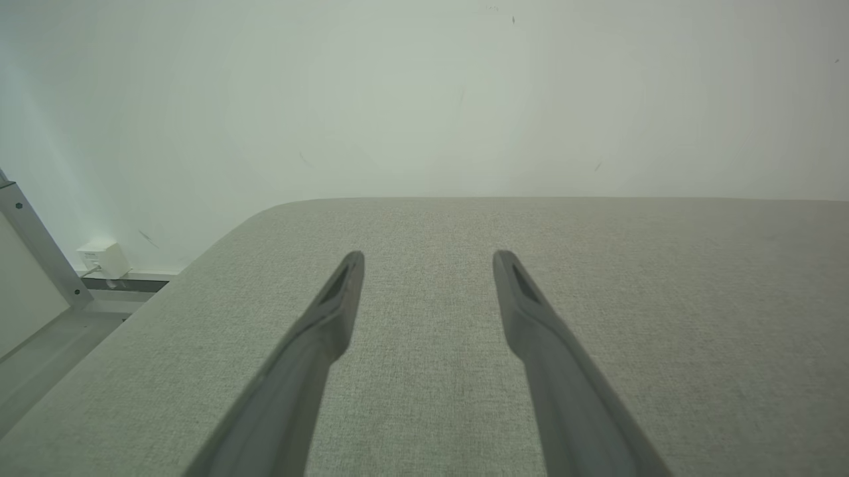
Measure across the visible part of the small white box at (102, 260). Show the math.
Actual span ~ 9.3 cm
Endpoints: (88, 268), (121, 251)
Span in the image = sqrt((121 - 88)**2 + (268 - 251)**2) = 37 px
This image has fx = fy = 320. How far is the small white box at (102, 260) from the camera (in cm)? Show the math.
Distance = focal length * actual span / span in the image = 320 * 9.3 / 37 = 80.4 cm
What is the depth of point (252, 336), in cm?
26.4
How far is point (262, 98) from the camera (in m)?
0.609
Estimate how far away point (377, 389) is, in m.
0.218
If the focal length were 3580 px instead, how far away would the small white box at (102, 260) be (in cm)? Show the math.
Distance = focal length * actual span / span in the image = 3580 * 9.3 / 37 = 899.8 cm
